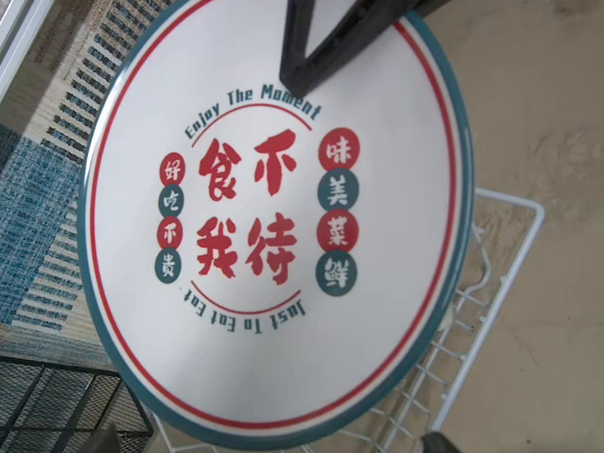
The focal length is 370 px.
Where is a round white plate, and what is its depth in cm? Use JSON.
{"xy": [275, 208], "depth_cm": 17.3}
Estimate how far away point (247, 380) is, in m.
0.16
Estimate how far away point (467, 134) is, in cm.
12.6
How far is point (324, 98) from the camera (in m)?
0.16
